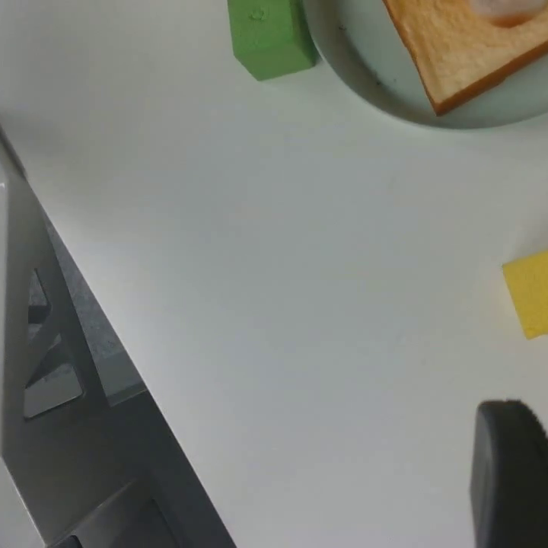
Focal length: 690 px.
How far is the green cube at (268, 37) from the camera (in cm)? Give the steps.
True size: about 4.0 cm
Opposite edges: (232, 42), (308, 32)
Size in pixels = sqrt((308 - 232)^2 + (42 - 32)^2) = 77 px
Depth = focal length * true size / size in pixels = 690 * 4.0 / 77 = 35.8 cm
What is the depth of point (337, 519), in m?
0.35
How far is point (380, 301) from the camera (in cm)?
35.9
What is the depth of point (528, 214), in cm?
34.1
